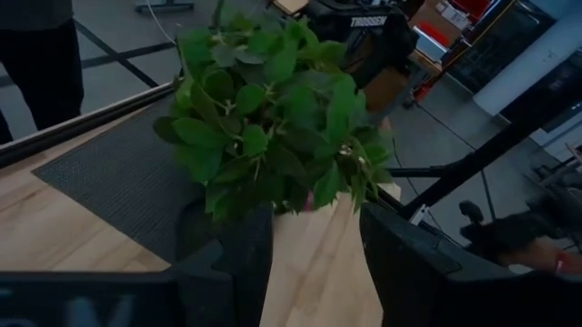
1. Could you check which is nearer to the camera, the surface at (422,183) or the surface at (432,24)? Reply in plain English.
In the depth comparison of the surface at (422,183) and the surface at (432,24), the closer one is the surface at (432,24).
2. How far is the surface at (500,67) away from the surface at (327,37)? Reply in plain English.
The actual distance between the surface at (500,67) and the surface at (327,37) is close to 21 feet.
3. What's the range from the camera to the surface at (500,67)? Reply in plain English.
The camera is separated from the surface at (500,67) by 18 feet.
4. What depth would a depth sensor at the camera report for the surface at (327,37)? Reply in plain English.
The distance from the camera to the surface at (327,37) is 2 feet.
5. Looking at this photo, is the surface at (456,262) or the surface at (426,114) farther from where the picture was taken? Reply in plain English.
Between the surface at (426,114) and the surface at (456,262), the one that lies farther from the camera is the surface at (426,114).
6. Measure the surface at (422,183) to the surface at (456,262), straight line. Reply in plain English.
distance from the surface at (422,183) to the surface at (456,262) is roughly 12 feet
7. What's the depth of the surface at (421,55) in this frame? Reply in plain English.
Looking through the camera, the surface at (421,55) is about 7 feet away.
